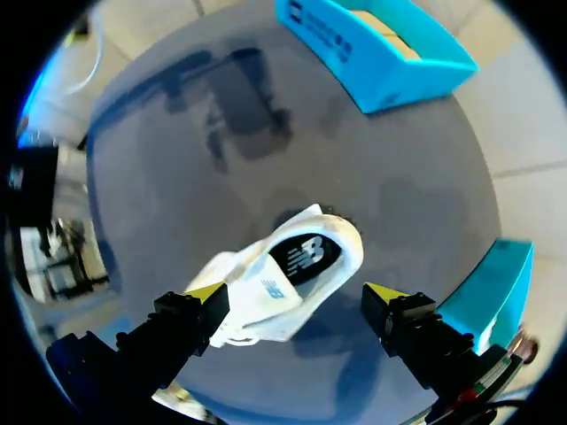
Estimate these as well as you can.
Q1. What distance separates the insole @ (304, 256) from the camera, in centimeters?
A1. 22.4 cm.

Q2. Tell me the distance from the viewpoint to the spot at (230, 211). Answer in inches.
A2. 10.3 in.

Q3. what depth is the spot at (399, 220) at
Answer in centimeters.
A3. 27.0 cm.

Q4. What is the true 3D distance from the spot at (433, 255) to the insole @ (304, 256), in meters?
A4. 0.253 m.

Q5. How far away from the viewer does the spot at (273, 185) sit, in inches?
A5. 10.4 in.

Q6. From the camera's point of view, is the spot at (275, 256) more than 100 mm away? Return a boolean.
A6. True

